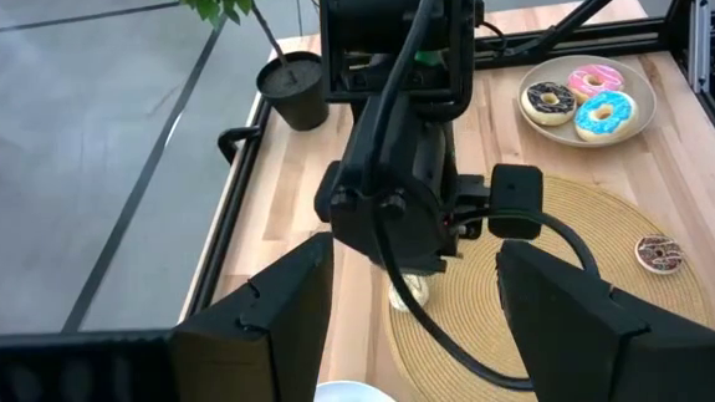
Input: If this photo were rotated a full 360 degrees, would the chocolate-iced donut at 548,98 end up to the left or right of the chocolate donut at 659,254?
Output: left
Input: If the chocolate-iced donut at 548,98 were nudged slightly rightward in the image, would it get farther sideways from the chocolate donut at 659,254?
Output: no
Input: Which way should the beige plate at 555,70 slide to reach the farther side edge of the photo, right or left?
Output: left
